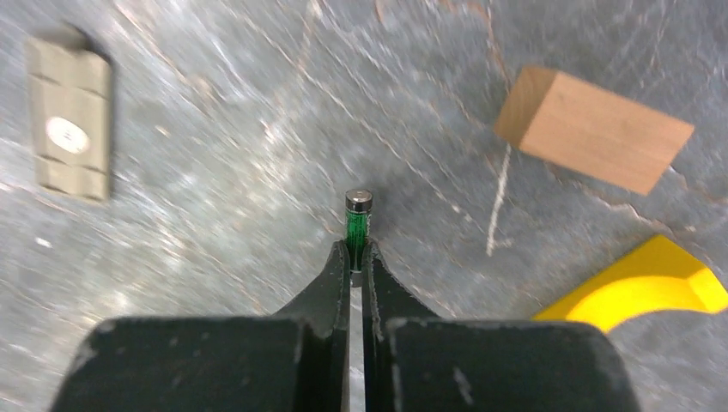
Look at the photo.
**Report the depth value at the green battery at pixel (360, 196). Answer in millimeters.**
The depth is 131 mm.

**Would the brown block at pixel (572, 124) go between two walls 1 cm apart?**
No.

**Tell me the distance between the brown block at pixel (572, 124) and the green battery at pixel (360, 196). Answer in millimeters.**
roughly 70 mm

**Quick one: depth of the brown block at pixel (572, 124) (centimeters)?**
I'd estimate 11.1 cm.

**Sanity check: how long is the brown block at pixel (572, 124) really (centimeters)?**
Around 5.4 cm long.

